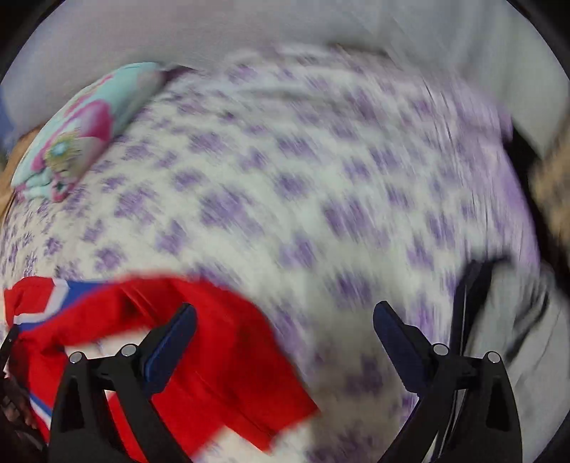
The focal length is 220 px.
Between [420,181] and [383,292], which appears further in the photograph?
[420,181]

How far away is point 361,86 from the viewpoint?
354 mm

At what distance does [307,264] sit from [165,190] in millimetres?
228

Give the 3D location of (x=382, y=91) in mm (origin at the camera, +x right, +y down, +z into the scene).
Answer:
(207, -321, 354)

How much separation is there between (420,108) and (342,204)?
13.51 inches

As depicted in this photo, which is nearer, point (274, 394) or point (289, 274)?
point (274, 394)

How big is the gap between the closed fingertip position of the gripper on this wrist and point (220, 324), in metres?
0.097

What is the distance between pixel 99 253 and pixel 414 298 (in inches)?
16.53

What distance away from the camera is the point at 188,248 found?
0.788ft

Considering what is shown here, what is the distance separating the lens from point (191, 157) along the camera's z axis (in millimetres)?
318

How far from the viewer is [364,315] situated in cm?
21.1

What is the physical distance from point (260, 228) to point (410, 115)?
412mm

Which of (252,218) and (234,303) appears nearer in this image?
(234,303)

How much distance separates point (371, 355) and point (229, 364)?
0.461ft

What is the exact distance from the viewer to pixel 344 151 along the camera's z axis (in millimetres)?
327

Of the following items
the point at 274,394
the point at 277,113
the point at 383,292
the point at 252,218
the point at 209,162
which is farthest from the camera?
the point at 277,113

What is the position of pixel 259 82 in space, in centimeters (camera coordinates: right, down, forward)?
(-5.6, -34.1, 37.7)

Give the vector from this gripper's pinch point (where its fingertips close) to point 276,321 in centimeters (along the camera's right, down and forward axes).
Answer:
(-0.9, 4.2, 7.6)

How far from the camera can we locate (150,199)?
276mm

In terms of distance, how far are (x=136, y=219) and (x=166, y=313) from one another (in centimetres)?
15.6

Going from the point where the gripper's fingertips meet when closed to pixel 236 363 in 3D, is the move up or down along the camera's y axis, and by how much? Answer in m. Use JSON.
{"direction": "down", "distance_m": 0.078}

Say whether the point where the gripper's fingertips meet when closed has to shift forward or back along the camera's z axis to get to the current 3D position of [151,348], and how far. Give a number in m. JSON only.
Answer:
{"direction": "back", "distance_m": 0.063}

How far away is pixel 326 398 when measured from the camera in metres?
0.170

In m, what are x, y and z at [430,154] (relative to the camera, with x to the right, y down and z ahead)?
(0.299, -0.181, 0.355)

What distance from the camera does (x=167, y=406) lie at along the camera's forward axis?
0.146 m

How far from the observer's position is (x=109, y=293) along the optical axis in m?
0.184

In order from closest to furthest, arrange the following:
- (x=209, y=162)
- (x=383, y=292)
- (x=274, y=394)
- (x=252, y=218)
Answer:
(x=274, y=394)
(x=383, y=292)
(x=252, y=218)
(x=209, y=162)
